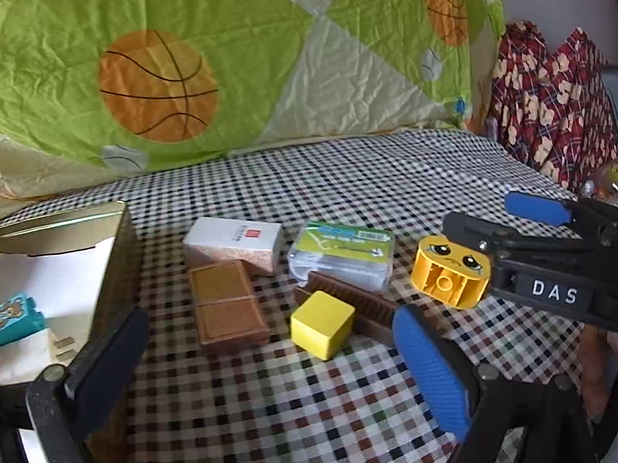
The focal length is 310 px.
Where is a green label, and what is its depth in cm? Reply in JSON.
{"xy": [373, 245], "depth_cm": 22.3}
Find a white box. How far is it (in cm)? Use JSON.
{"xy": [213, 238], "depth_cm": 24.3}
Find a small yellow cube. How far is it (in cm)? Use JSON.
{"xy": [322, 321], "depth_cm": 16.9}
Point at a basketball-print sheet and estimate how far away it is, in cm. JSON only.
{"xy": [70, 32], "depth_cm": 26.2}
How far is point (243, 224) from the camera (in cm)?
25.9
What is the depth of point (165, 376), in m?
0.164
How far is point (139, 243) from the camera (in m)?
0.268
